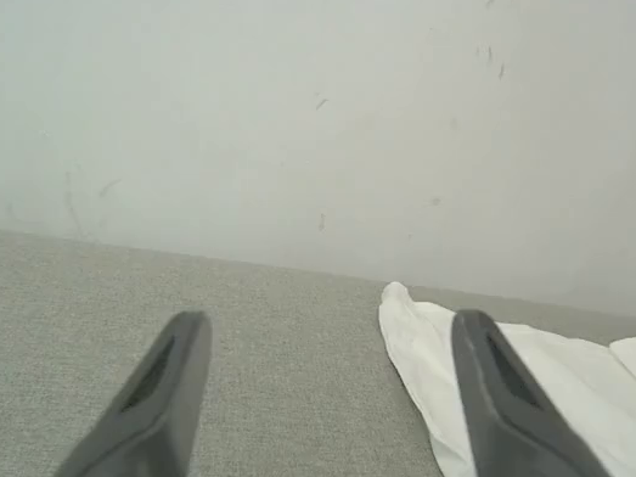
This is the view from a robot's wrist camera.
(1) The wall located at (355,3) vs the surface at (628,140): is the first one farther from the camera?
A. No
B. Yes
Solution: A. No
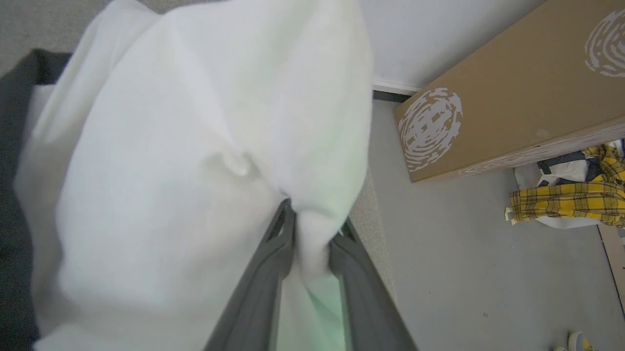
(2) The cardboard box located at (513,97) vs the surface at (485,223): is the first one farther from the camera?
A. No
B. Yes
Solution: A. No
